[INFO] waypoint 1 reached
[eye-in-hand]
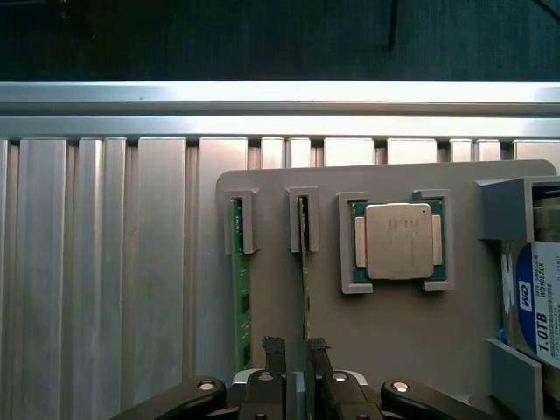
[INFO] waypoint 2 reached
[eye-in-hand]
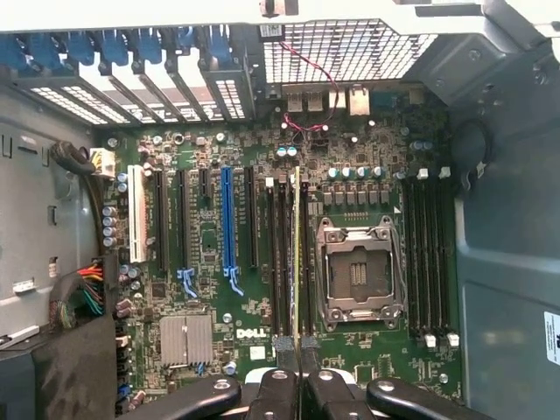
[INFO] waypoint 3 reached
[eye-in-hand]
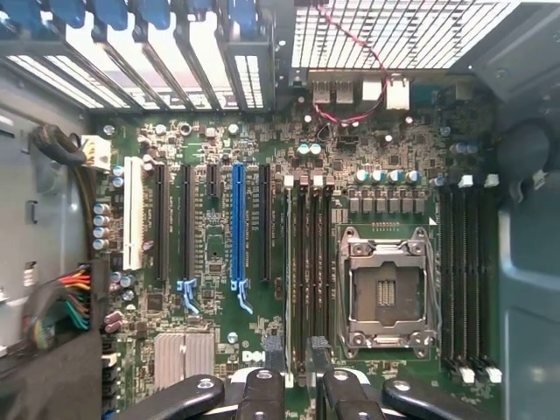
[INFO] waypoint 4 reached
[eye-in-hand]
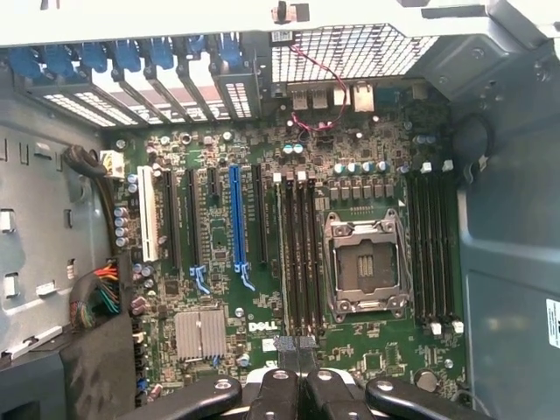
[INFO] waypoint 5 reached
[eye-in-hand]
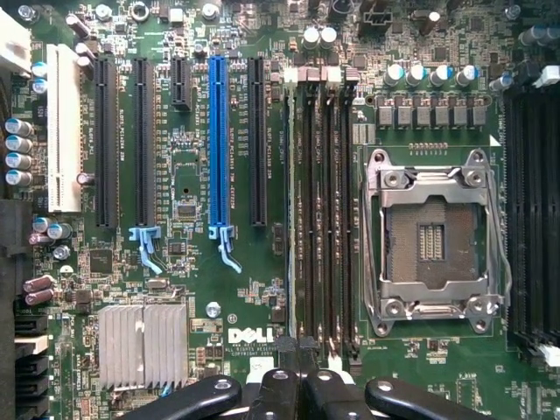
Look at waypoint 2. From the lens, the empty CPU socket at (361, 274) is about 12.3 in away.
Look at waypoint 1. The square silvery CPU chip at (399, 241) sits 7.7 in from the camera.
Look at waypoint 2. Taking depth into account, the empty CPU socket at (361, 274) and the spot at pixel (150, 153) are 8.8 in apart.
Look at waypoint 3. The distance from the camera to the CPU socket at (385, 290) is 10.7 in.
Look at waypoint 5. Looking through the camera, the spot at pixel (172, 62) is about 7.2 in away.
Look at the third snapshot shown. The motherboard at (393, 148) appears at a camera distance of 10.9 in.
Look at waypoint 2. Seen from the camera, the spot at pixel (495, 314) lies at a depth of 10.4 in.
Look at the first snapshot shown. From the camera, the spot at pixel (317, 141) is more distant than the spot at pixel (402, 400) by 5.0 in.
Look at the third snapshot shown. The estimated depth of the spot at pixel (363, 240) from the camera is 10.7 in.
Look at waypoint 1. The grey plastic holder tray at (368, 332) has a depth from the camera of 8.2 in.
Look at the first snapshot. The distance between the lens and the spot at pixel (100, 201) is 8.8 in.
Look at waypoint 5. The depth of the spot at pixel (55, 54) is 6.9 in.
